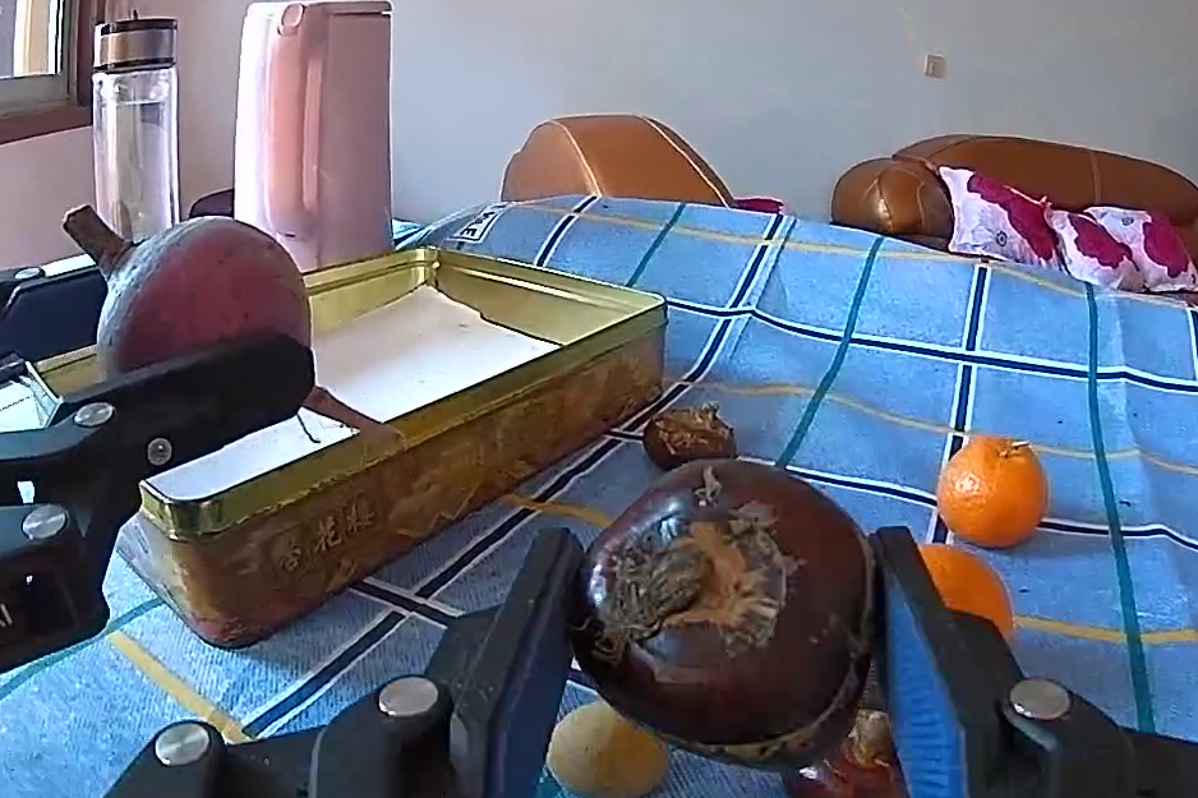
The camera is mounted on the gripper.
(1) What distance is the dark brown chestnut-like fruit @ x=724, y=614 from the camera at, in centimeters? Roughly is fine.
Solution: 10
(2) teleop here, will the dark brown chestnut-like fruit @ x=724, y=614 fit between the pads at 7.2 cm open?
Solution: Yes.
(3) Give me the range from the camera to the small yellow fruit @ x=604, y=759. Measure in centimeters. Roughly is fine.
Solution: 16
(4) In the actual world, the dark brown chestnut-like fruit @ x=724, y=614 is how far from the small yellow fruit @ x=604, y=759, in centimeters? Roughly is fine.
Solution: 10
